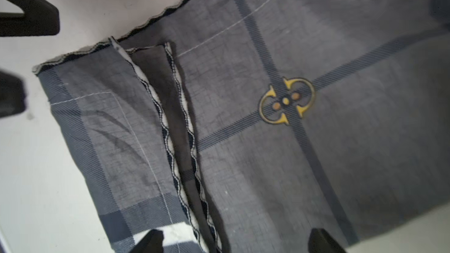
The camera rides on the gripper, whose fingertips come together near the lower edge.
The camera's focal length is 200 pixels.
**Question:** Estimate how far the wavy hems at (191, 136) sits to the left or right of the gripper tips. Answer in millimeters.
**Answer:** 33 mm left

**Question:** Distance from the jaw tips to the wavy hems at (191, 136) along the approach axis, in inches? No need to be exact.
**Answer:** About 3 in

